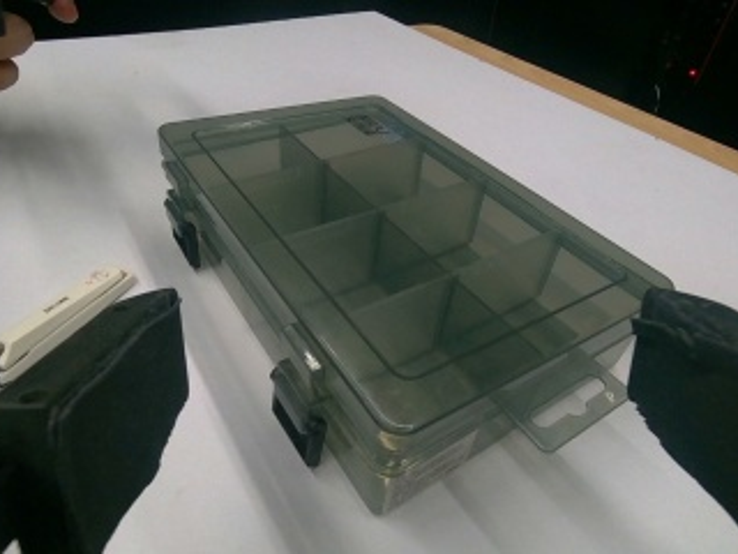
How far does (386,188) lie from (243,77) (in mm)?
230

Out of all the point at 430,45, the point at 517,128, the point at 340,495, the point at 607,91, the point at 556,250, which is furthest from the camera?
the point at 607,91

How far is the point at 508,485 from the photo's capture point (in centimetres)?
17.1

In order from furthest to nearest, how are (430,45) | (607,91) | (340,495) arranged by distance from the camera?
(607,91), (430,45), (340,495)

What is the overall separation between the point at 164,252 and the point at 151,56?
296mm

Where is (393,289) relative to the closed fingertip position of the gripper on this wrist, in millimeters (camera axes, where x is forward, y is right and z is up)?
(115, 4, 1)

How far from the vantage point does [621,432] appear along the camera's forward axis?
0.191m

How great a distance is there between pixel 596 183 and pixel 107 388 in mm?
340

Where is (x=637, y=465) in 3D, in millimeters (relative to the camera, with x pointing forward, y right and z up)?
(181, 97, -68)

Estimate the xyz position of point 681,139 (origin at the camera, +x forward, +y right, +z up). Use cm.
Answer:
(45.1, 28.1, 12.3)

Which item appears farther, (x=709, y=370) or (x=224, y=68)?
(x=224, y=68)

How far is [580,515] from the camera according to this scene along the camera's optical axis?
6.51 inches

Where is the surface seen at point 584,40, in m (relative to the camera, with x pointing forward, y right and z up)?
(1.407, 0.605, 0.664)

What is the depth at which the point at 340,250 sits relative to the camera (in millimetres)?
214

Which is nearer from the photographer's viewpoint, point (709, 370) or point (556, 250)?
point (709, 370)

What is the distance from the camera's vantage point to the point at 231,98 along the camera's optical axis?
397 millimetres

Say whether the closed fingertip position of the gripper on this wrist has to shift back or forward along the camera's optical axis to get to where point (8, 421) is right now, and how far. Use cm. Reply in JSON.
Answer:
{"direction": "back", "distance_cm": 5.7}

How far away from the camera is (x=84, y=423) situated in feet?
0.198

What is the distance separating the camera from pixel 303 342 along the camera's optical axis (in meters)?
0.149

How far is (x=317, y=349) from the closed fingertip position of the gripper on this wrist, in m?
0.041

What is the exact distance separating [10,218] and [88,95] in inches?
6.45

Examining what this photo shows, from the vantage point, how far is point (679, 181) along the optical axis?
1.146 ft

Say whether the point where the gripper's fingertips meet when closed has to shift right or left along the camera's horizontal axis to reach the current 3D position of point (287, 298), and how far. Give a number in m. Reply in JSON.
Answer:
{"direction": "left", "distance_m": 0.033}

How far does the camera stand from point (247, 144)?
0.256 metres

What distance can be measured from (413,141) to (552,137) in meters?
0.167

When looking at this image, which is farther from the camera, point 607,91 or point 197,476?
point 607,91

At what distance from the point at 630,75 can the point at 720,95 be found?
0.483 metres
